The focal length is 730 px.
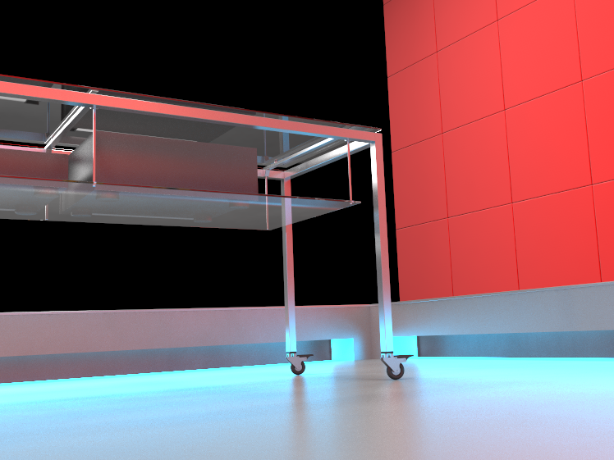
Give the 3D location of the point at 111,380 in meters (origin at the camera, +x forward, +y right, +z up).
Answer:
(2.57, -0.68, -0.52)

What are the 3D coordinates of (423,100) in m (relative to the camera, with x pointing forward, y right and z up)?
(4.37, 0.71, 0.79)

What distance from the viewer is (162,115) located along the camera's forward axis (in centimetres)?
171

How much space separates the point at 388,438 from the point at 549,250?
2.81m

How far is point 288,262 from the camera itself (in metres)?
2.41

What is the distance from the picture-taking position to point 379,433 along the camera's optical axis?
3.13ft

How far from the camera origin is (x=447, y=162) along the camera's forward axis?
4.16 meters

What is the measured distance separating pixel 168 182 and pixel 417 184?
9.01 ft

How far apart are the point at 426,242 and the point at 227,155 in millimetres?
2543

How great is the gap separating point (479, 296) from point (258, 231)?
1615mm

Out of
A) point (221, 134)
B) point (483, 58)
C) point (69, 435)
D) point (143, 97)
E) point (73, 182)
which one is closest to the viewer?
point (69, 435)

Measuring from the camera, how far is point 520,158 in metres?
3.68

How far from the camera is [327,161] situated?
87.4 inches

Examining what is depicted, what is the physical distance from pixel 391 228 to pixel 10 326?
251 cm

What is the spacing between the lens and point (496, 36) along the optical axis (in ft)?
12.7

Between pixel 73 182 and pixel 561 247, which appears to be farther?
pixel 561 247

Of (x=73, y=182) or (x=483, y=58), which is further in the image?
(x=483, y=58)

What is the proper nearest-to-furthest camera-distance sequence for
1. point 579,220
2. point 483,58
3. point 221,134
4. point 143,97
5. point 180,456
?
point 180,456, point 143,97, point 221,134, point 579,220, point 483,58

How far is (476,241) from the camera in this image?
3931 mm

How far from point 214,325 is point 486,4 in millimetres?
2314

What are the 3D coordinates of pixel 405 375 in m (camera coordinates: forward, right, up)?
(2.07, 0.28, -0.42)

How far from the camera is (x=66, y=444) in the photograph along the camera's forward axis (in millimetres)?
1003
